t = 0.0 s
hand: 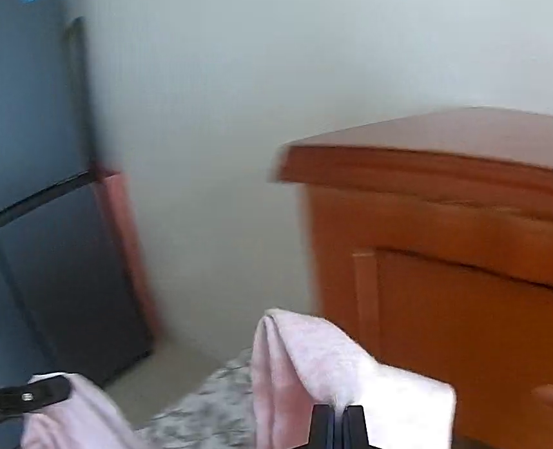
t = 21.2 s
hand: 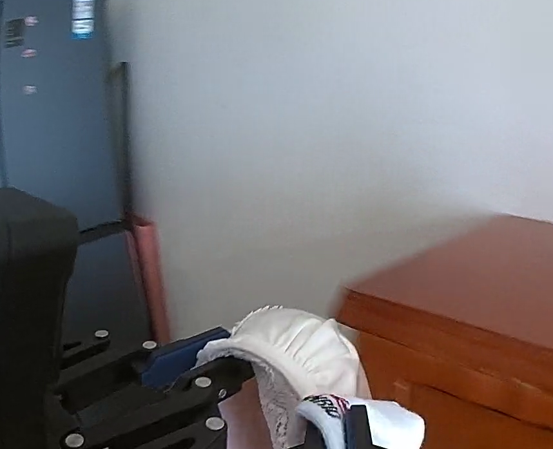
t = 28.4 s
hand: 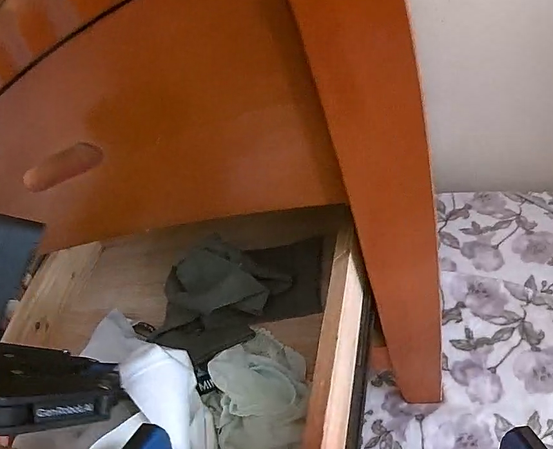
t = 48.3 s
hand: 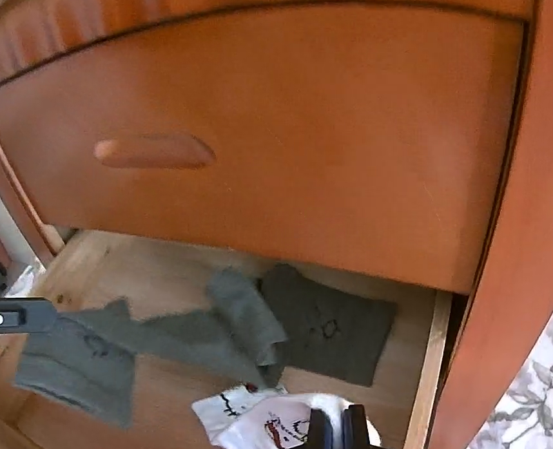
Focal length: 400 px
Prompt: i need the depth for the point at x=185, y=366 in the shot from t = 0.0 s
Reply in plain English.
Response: The point at x=185, y=366 in the shot from t = 0.0 s sits about 1.52 metres away.

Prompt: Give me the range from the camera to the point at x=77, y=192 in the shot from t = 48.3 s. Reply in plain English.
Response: Close to 0.28 metres.

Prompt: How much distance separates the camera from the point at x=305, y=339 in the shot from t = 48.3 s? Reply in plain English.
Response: It's about 0.29 metres away.

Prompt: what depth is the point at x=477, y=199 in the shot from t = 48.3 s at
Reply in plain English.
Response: 0.16 metres from the camera.

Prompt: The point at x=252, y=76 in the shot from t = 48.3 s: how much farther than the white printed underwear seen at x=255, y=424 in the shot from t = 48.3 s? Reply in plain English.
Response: About 0.04 metres.

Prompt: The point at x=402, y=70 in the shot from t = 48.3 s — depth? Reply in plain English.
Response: Estimated at 0.14 metres.

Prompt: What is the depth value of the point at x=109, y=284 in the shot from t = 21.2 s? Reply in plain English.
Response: Depth: 1.39 metres.

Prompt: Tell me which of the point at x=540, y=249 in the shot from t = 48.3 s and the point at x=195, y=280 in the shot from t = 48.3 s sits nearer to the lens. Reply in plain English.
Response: The point at x=540, y=249 in the shot from t = 48.3 s.

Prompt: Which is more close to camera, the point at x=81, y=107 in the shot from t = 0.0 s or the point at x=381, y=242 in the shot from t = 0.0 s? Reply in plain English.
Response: I'd say the point at x=381, y=242 in the shot from t = 0.0 s.

